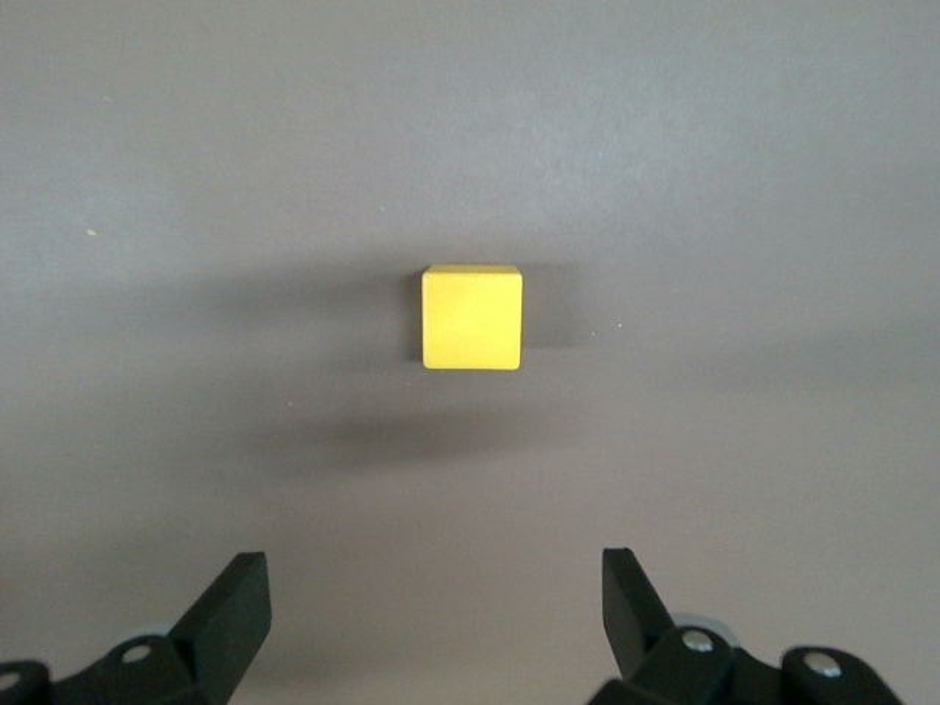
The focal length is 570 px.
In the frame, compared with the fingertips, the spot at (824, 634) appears lower.
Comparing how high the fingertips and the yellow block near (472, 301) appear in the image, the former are lower.
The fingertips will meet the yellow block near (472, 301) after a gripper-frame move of 0.011 m to the right, 0.071 m up and 0.147 m forward.
